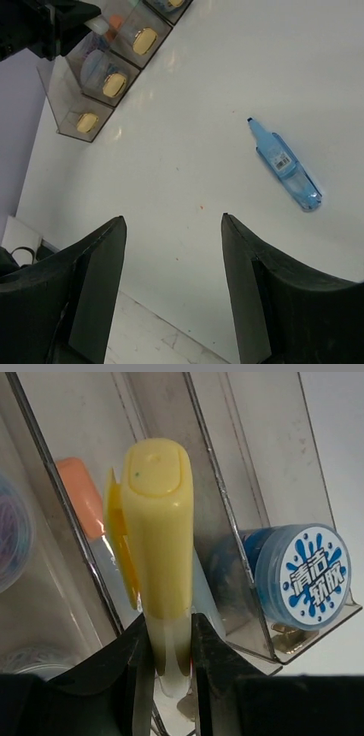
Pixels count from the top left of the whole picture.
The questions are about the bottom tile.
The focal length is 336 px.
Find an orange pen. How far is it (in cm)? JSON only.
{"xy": [79, 491], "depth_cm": 18.0}
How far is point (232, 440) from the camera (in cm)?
24.4
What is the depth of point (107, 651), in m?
0.095
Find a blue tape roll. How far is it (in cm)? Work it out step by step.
Position in the image: (312, 577)
Edge pixels: (302, 524), (302, 629)
Size in pixels = 629 - 524 = 105 px
Actual size ~ 6.0 cm
Distance from the camera = focal length * actual size / size in pixels = 336 * 6.0 / 105 = 19.2 cm
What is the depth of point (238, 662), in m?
0.086
